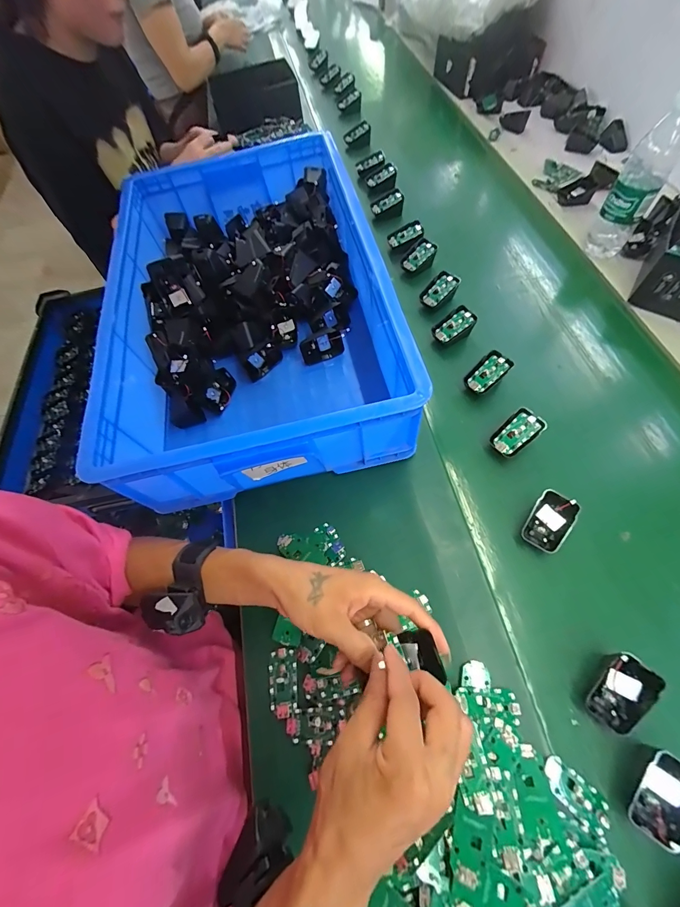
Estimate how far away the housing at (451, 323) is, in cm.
60.4
